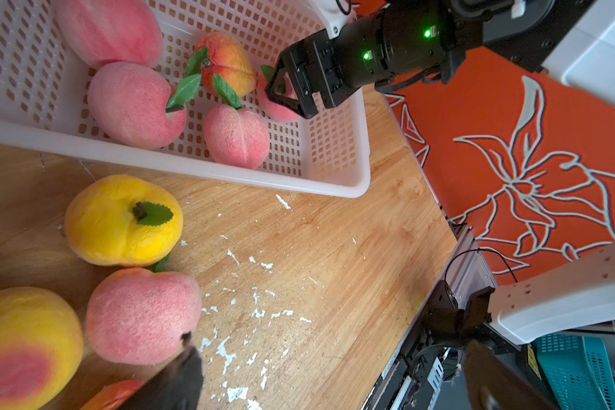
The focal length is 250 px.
Q: To keep away from the basket at column 42, row 95, should the gripper head left or head right?
A) left B) right
A: B)
Q: Compared with the basket at column 42, row 95, is the leaf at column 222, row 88 on the right or the left in the picture?
A) right B) left
A: A)
